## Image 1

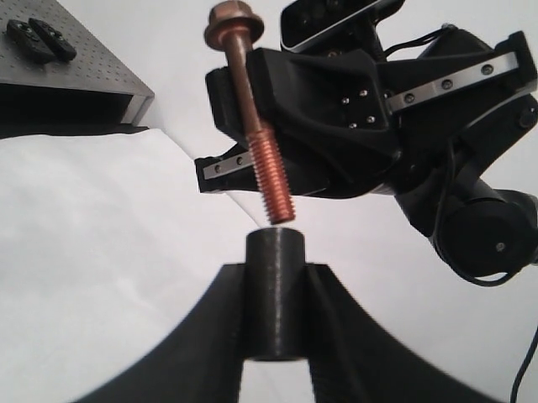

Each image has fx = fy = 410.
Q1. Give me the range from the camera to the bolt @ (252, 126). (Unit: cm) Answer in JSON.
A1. {"estimate_cm": 12.7}

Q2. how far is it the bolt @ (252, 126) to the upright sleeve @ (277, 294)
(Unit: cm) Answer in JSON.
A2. {"estimate_cm": 5.1}

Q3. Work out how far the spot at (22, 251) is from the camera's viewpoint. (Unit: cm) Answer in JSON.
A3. {"estimate_cm": 44.1}

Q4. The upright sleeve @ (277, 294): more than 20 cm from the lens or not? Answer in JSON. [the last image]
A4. {"estimate": false}

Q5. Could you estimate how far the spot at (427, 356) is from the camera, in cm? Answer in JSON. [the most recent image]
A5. {"estimate_cm": 71.1}

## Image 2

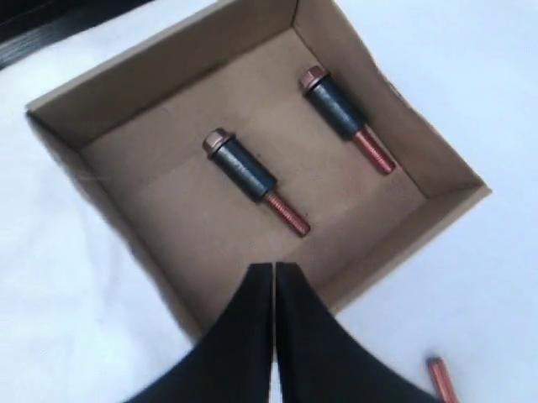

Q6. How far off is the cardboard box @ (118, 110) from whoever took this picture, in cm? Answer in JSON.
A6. {"estimate_cm": 20.0}

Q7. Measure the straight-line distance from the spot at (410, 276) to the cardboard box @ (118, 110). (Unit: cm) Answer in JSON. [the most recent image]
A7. {"estimate_cm": 17.1}

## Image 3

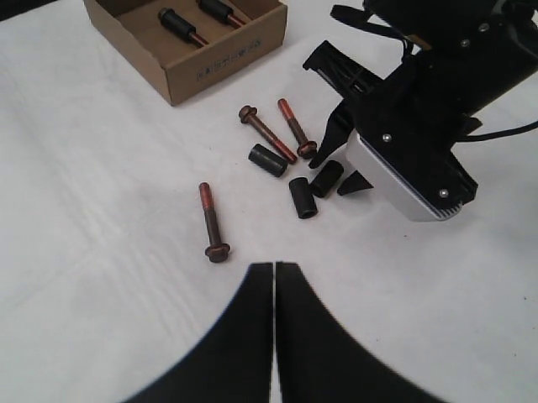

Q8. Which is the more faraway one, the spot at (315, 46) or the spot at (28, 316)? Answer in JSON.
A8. {"estimate": "spot at (315, 46)"}

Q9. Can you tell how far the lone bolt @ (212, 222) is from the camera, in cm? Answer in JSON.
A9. {"estimate_cm": 33.3}

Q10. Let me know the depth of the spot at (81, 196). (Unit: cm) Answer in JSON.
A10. {"estimate_cm": 34.7}

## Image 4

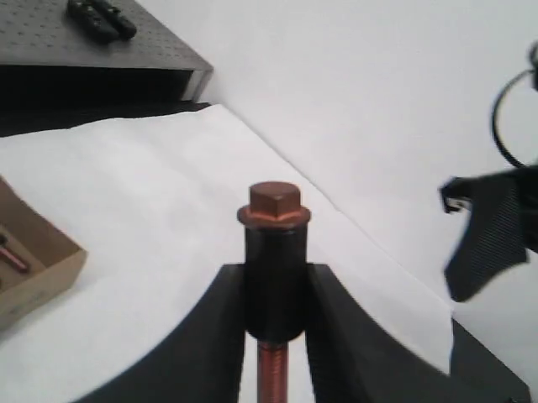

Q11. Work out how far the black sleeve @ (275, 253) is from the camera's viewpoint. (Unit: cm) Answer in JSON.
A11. {"estimate_cm": 10.4}

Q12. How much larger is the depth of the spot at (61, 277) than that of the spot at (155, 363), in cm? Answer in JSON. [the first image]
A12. {"estimate_cm": 37.5}

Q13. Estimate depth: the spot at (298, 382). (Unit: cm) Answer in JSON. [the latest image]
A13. {"estimate_cm": 42.2}

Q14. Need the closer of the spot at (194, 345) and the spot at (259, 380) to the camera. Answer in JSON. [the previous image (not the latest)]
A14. {"estimate": "spot at (259, 380)"}

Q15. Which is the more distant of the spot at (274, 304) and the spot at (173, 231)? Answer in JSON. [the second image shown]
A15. {"estimate": "spot at (173, 231)"}

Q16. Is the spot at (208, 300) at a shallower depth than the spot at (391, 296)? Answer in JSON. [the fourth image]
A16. {"estimate": true}

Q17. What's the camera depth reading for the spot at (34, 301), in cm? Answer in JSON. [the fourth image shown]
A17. {"estimate_cm": 31.5}

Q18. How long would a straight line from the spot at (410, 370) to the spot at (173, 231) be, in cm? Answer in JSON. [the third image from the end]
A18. {"estimate_cm": 14.0}

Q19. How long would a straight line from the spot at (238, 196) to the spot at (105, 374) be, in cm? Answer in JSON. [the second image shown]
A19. {"estimate_cm": 10.4}

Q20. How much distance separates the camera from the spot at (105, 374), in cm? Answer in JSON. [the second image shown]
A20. {"estimate_cm": 19.5}

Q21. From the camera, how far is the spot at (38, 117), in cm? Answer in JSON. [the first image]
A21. {"estimate_cm": 64.3}

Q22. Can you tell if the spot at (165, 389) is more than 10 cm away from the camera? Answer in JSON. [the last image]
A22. {"estimate": false}

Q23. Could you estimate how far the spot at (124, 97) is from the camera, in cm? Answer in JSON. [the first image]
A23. {"estimate_cm": 77.4}

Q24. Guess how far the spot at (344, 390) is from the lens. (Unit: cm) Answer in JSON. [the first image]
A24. {"estimate_cm": 6.5}

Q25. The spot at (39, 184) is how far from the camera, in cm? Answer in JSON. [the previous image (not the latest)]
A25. {"estimate_cm": 34.9}

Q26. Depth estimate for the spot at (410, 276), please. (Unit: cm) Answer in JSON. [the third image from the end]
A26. {"estimate_cm": 22.2}

